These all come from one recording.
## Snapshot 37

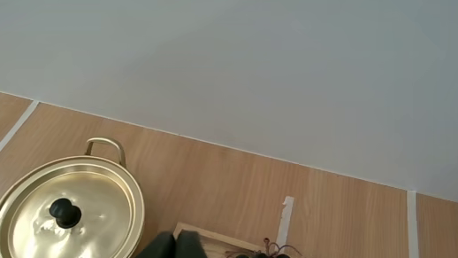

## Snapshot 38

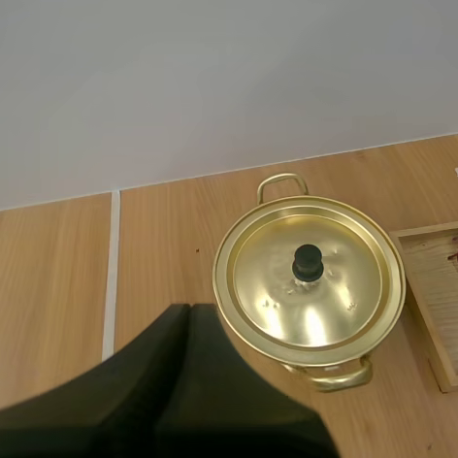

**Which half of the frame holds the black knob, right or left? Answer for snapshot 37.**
left

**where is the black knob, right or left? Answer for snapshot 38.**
right

